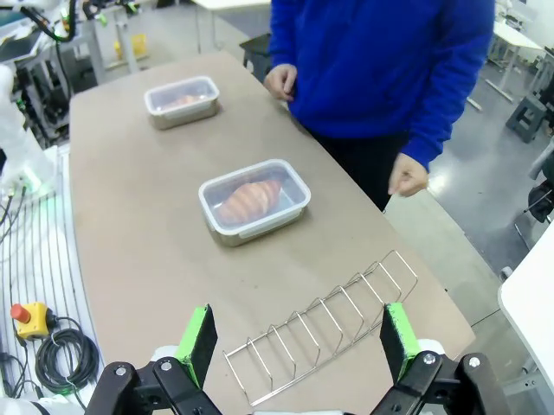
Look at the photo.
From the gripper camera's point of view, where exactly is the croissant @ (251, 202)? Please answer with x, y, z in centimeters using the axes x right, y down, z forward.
[-4.9, -2.4, 58.9]
